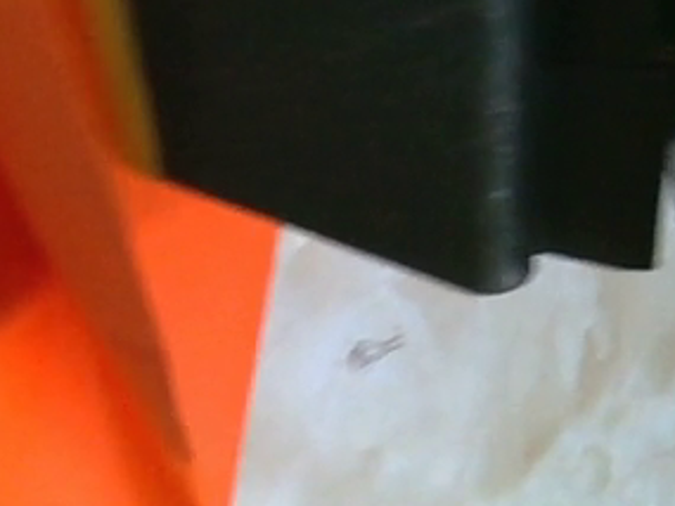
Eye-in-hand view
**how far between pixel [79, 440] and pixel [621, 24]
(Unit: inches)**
About 3.6 in

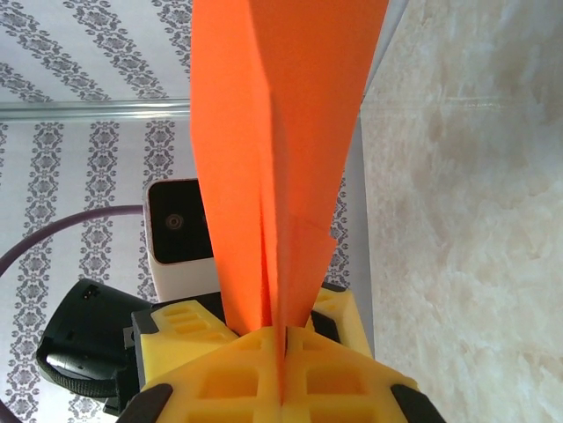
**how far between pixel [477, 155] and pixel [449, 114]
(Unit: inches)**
About 3.0 in

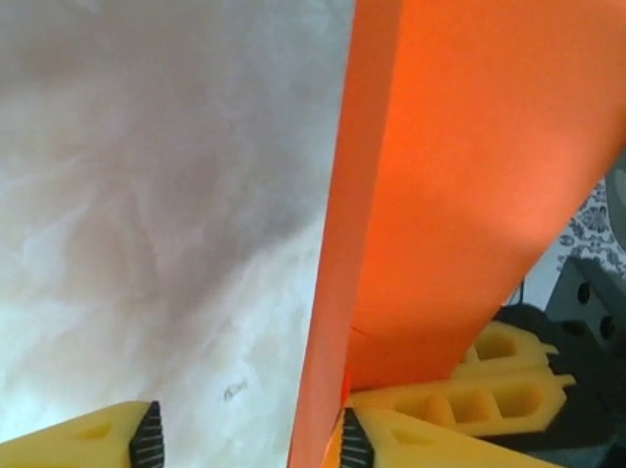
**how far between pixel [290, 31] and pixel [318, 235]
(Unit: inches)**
About 3.5 in

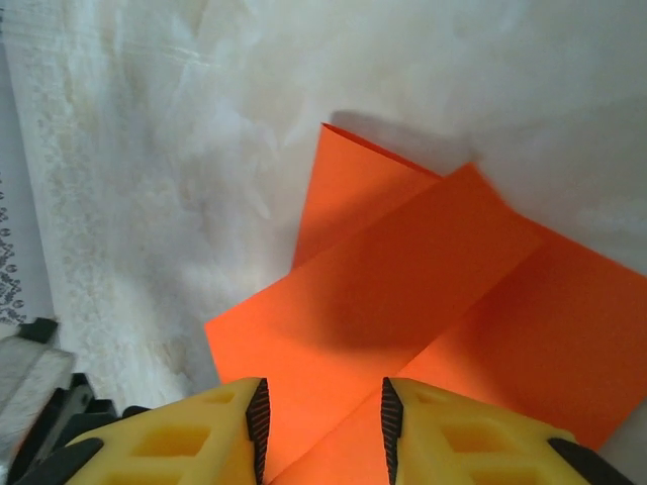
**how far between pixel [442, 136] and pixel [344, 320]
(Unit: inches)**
About 2.0 in

